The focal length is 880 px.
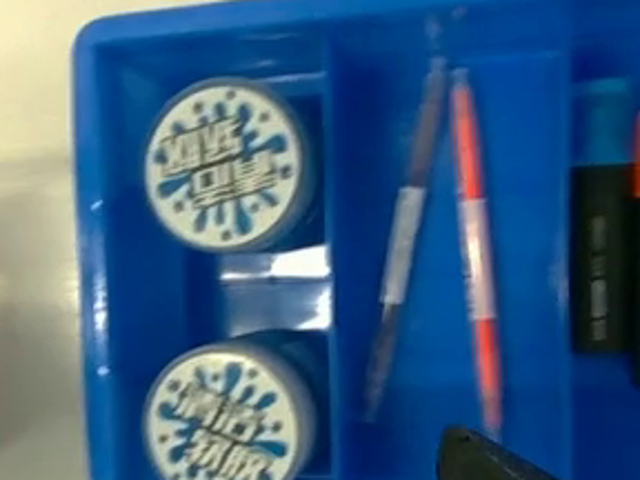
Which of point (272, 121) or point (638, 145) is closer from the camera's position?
point (272, 121)

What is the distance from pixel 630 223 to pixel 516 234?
43 mm

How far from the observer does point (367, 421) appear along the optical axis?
0.38m

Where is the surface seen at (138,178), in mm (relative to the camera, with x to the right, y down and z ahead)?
(-71, -24, 342)

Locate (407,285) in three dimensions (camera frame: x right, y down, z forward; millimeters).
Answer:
(36, 20, 375)

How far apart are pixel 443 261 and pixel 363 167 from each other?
52 mm

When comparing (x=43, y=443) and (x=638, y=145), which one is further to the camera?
(x=43, y=443)

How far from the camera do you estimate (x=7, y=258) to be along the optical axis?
1.375ft

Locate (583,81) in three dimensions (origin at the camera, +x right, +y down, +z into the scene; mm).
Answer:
(102, -61, 365)

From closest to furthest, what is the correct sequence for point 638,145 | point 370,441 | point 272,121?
1. point 272,121
2. point 638,145
3. point 370,441

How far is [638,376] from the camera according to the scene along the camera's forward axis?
1.135 ft

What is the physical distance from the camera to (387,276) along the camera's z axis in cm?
37.2

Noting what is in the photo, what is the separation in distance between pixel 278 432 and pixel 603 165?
0.16m

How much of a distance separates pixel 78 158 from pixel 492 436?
0.20 metres

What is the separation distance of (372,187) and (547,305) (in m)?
0.09

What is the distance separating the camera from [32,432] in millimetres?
414

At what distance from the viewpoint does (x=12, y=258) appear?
418 mm

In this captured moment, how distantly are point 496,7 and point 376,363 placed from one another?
0.491 feet

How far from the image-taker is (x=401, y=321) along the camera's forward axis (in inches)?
14.80

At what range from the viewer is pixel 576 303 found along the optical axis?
0.35 metres

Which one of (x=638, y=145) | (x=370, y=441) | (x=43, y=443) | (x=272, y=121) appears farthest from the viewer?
(x=43, y=443)

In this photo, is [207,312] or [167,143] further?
[207,312]

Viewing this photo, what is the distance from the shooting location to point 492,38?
342mm
